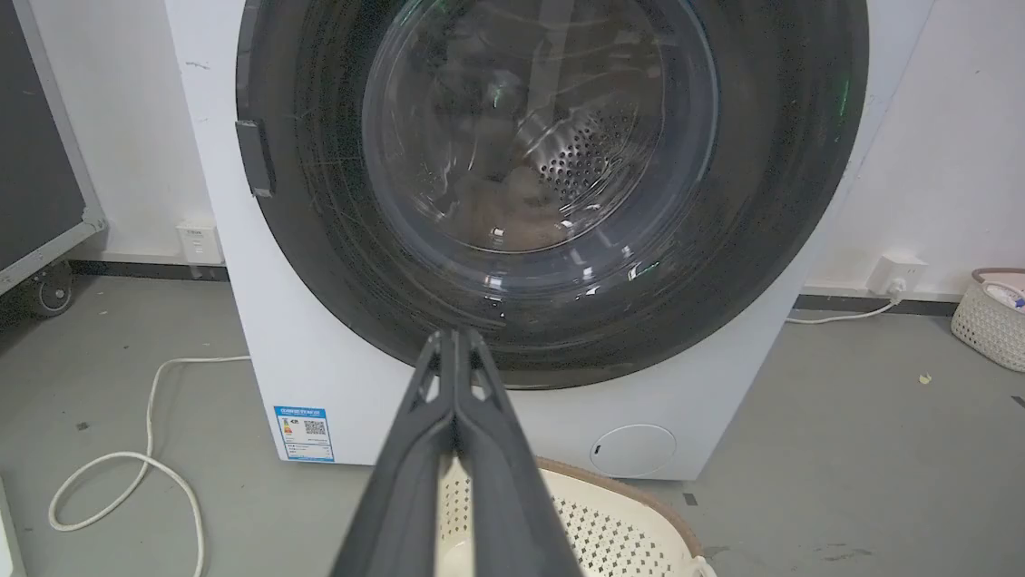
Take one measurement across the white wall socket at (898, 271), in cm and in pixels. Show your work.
Physical size ≈ 10.3 cm
Edges: (885, 294), (908, 254)
Size in pixels = √((908 - 885)² + (294 - 254)²) = 46 px
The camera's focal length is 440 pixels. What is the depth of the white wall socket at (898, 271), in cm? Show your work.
Distance = focal length · physical size / size in pixels = 440 · 10.3 / 46 = 98.5 cm
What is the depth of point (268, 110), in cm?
35.3
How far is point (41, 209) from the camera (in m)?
0.879
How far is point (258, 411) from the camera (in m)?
0.763
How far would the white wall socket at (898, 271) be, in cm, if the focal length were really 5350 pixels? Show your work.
Distance = focal length · physical size / size in pixels = 5350 · 10.3 / 46 = 1197.9 cm
